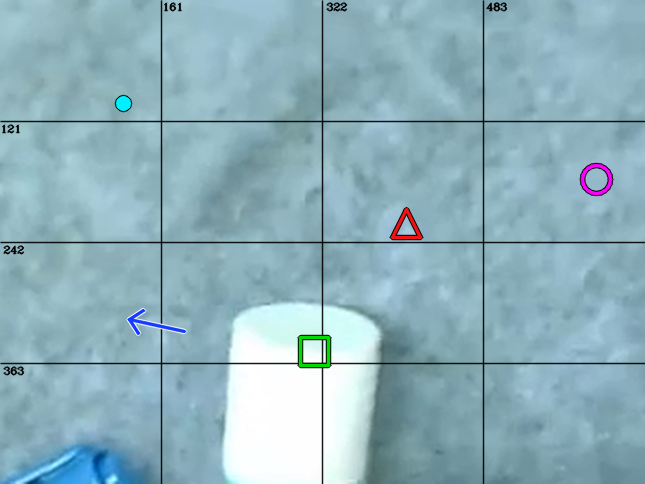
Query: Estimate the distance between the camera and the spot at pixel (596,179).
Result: 13.8 centimetres from the camera.
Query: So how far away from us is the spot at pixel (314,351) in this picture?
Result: Looks like 12.4 centimetres.
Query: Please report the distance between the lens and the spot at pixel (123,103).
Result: 13.4 centimetres, roughly.
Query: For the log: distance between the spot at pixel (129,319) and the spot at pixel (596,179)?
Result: Roughly 6.8 centimetres.
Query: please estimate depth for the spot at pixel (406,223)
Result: Somewhere near 13.9 centimetres.
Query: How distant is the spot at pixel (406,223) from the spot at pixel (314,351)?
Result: Approximately 2.5 centimetres.
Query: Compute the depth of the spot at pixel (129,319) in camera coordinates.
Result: The depth is 14.1 centimetres.
